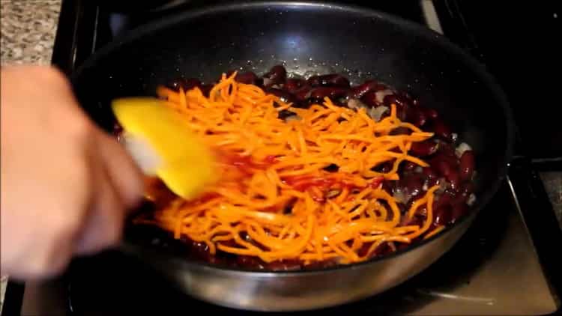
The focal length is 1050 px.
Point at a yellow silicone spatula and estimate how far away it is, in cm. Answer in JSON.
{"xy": [164, 144], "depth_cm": 52.0}
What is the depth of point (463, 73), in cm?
64.7
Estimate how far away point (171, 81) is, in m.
0.695
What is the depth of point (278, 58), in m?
0.717
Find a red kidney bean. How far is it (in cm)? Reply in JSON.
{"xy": [329, 81], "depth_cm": 68.8}
